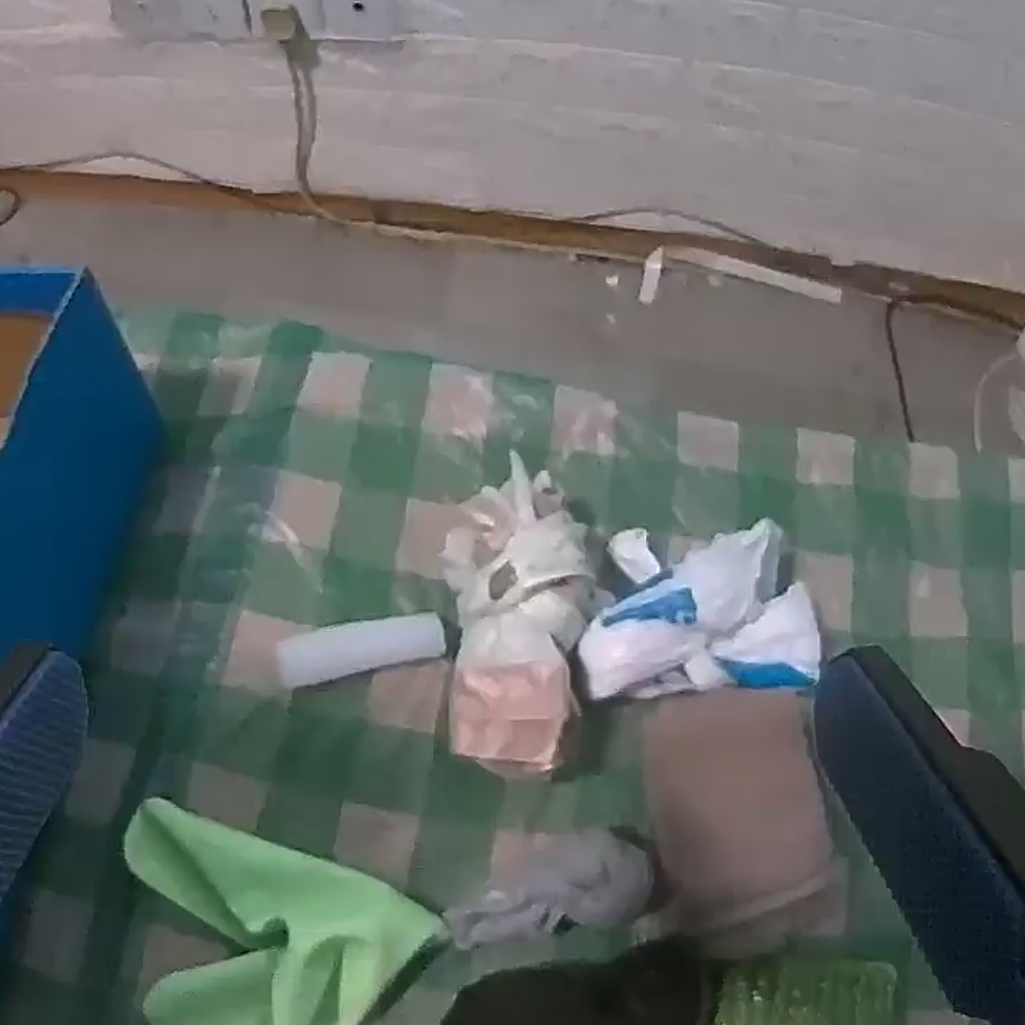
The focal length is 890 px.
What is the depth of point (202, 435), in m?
0.424
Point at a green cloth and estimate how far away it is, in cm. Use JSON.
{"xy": [323, 935], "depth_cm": 25.8}
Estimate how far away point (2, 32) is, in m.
0.931
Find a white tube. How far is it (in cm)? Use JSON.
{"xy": [370, 645], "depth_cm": 34.9}
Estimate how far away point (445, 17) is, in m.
0.819
